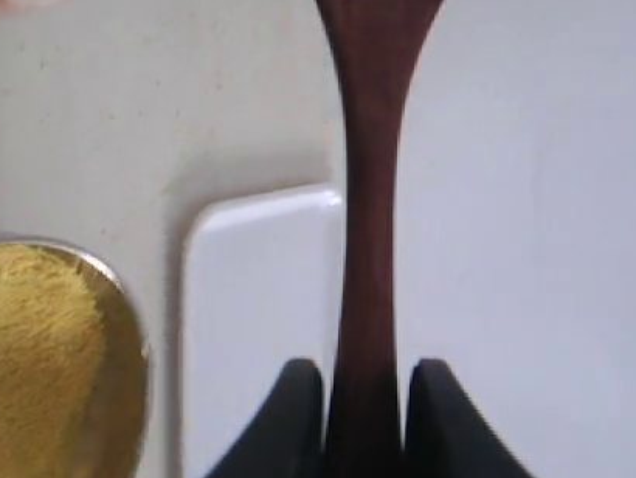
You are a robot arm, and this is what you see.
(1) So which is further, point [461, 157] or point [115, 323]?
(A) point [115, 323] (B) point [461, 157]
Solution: B
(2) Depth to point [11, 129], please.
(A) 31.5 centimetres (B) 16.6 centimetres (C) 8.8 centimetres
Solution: A
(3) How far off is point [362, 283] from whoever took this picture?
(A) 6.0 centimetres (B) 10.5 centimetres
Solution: B
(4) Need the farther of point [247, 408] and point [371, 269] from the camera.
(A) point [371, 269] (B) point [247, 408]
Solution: B
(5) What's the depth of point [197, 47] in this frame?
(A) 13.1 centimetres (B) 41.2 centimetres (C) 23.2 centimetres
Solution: B
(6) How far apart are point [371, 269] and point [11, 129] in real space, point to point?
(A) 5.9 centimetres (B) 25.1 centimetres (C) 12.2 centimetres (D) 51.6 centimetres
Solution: B
